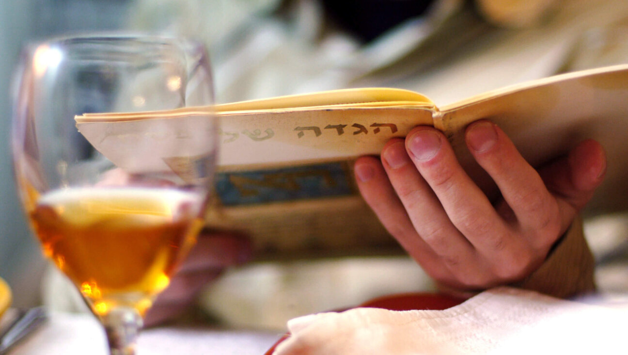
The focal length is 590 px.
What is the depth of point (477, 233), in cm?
26.4
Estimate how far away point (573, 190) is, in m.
0.284
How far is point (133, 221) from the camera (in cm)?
20.1
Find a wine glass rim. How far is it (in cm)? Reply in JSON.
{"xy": [116, 38], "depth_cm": 21.7}
